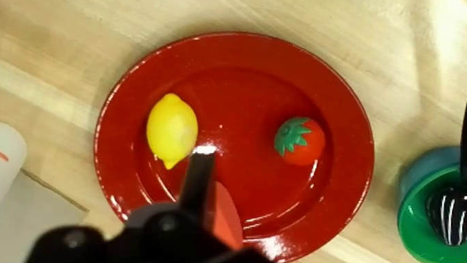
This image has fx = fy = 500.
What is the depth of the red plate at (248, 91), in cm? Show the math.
Actual span ~ 25.1 cm
Edges: (104, 104), (371, 176)
Apparent span = sqrt((371 - 104)**2 + (176 - 104)**2) = 277 px
Distance from the camera = focal length * actual span / apparent span = 500 * 25.1 / 277 = 45.3 cm
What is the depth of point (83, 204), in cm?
50.8
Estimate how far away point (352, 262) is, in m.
0.549
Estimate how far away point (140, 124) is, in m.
0.459
